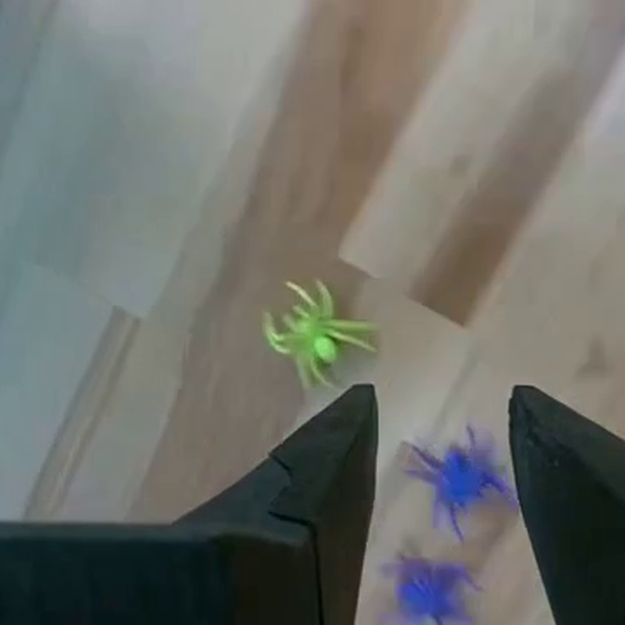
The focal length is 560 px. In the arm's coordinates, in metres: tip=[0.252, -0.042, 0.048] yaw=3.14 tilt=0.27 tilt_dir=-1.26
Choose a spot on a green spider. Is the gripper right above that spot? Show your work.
Green spider: at (318, 330)
Going straight down, the gripper lands at: (449, 362)
Offset right in the picture ~ -0.040 m
Offset up in the picture ~ 0.010 m
Picture right, in the arm's axes = (cos(yaw), sin(yaw)) = (cos(3.14), sin(3.14)) = (-1.000, 0.002)
Picture up, in the arm's axes = (-sin(yaw), cos(yaw)) = (-0.002, -1.000)
Move = offset right * picture right + offset up * picture up = -0.040 * (-1.000, 0.002) + 0.010 * (-0.002, -1.000) = (0.040, -0.010) m
Target = tip + move = (0.252, -0.042) + (0.040, -0.010) = (0.292, -0.052) m
Distance to move = sqrt(0.040**2 + (-0.010)**2) = 0.041 m
Lined up (within 0.02 m)? 0.041 >= 0.02, so no
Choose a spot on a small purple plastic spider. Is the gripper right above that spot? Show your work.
Small purple plastic spider: at (466, 476)
Going straight down, the gripper lands at: (449, 362)
Offset right in the picture ~ 0.005 m
Offset up in the picture ~ -0.036 m
Picture right, in the arm's axes = (cos(yaw), sin(yaw)) = (cos(3.14), sin(3.14)) = (-1.000, 0.002)
Picture up, in the arm's axes = (-sin(yaw), cos(yaw)) = (-0.002, -1.000)
Move = offset right * picture right + offset up * picture up = 0.005 * (-1.000, 0.002) + (-0.036) * (-0.002, -1.000) = (-0.005, 0.036) m
Target = tip + move = (0.252, -0.042) + (-0.005, 0.036) = (0.247, -0.006) m
Distance to move = sqrt((-0.005)**2 + 0.036**2) = 0.036 m
Lined up (within 0.02 m)? 0.036 >= 0.02, so no
